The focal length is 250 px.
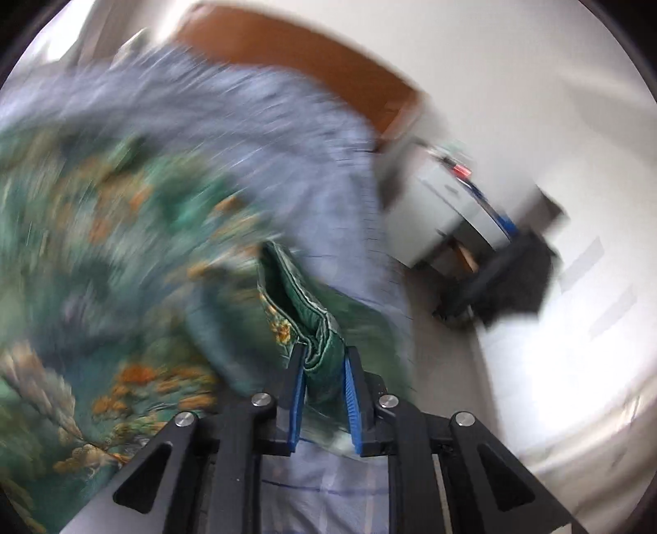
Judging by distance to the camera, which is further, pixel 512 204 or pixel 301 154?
pixel 512 204

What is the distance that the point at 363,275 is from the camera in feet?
1.468

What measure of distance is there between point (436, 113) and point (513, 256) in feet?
3.643

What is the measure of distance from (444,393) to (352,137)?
1.425 metres

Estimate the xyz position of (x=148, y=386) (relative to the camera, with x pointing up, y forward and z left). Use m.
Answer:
(-0.081, 0.158, 0.142)

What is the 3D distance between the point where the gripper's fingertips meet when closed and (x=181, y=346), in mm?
146

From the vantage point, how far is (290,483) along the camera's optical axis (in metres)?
0.182

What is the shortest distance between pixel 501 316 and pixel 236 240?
1.922m

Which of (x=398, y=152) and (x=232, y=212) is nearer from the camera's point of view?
(x=232, y=212)

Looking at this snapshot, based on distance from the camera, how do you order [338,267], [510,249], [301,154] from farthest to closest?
[510,249] > [301,154] > [338,267]

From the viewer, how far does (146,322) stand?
0.188m

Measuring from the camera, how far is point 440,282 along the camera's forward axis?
2.107 metres

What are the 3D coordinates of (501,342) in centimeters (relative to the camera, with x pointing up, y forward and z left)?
(-41.0, 148.5, -129.1)

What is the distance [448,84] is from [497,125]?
1.660ft

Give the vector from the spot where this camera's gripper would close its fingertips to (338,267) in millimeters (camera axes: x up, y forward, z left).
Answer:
(67, 290, -23)

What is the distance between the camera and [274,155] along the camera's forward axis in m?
0.631

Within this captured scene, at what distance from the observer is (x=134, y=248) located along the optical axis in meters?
0.221

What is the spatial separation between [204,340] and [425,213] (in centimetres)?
152.6

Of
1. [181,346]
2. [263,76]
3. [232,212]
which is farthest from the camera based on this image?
[263,76]

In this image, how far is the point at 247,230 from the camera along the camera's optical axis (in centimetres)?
32.4

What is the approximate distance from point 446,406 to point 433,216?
1.136m

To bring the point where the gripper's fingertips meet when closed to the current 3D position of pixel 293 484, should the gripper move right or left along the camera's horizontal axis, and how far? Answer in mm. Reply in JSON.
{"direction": "left", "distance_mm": 30}

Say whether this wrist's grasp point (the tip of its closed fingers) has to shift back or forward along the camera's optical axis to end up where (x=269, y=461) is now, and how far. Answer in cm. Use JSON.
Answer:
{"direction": "forward", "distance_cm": 6.0}

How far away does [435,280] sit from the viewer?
2076 mm

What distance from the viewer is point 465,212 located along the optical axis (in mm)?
1387

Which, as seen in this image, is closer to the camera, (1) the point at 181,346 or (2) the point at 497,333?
(1) the point at 181,346

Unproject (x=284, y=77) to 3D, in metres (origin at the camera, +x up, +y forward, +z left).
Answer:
(1.111, 1.003, 0.213)
